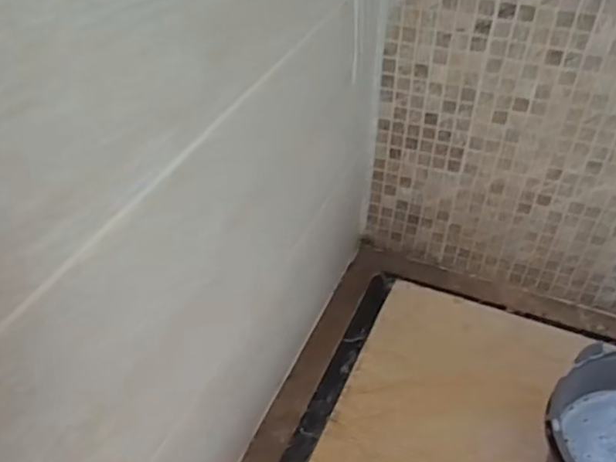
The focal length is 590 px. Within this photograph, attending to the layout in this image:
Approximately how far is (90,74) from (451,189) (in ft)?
2.772

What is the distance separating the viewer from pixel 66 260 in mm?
422

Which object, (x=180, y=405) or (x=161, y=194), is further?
(x=180, y=405)

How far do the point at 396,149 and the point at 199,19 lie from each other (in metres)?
0.667

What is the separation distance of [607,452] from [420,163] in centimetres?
58.5

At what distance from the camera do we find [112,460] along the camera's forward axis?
0.545 metres

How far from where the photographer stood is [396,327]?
108.8 centimetres

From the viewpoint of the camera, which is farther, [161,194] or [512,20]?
[512,20]

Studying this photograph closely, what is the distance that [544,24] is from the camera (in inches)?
35.59

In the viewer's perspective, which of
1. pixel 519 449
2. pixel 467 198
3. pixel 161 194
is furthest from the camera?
pixel 467 198

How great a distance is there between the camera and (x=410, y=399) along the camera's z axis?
97.6 cm

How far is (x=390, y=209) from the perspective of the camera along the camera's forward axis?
1.216 m

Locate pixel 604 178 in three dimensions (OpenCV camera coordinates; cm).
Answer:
(49.7, -8.4, 100.6)

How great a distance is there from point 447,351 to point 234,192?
1.822 feet

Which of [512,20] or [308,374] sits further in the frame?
[308,374]

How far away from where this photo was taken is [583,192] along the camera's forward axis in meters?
1.038

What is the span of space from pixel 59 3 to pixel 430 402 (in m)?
0.820

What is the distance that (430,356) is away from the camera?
3.379 feet

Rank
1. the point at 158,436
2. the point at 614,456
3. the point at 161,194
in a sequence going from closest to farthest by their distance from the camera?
the point at 161,194, the point at 158,436, the point at 614,456

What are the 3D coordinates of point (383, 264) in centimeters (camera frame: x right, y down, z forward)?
(16.4, 7.6, 127.8)

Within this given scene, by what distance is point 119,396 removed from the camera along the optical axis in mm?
532

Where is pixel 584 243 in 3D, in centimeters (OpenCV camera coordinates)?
(50.8, 2.6, 109.2)

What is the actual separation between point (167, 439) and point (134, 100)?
38.7cm
